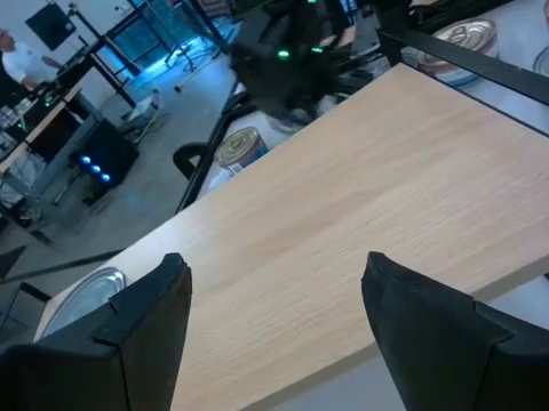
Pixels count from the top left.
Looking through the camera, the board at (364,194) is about 0.7 feet away.
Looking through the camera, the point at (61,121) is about 11.6 feet away.
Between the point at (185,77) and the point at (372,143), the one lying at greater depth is the point at (185,77).
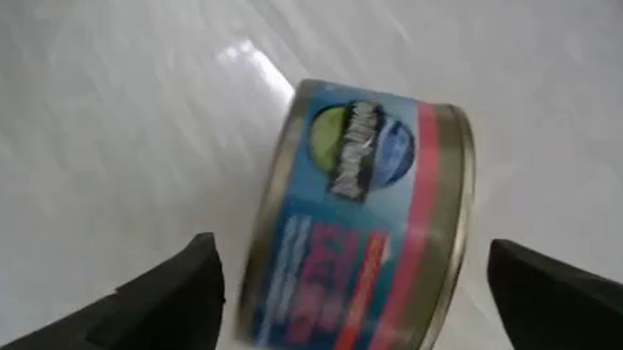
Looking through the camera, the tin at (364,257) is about 0.3 feet away.
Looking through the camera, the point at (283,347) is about 0.3 feet away.
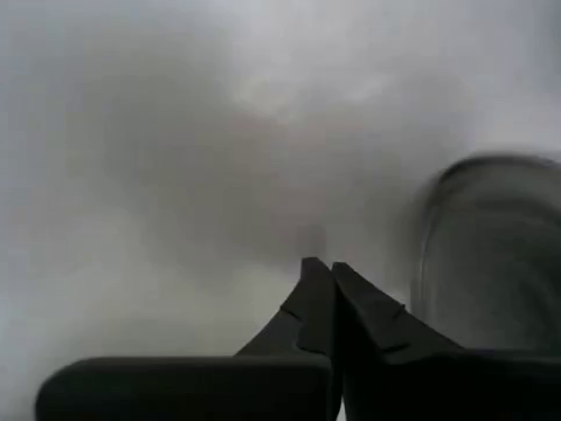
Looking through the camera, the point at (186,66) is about 0.3 feet away.
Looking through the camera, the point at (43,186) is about 0.3 feet away.
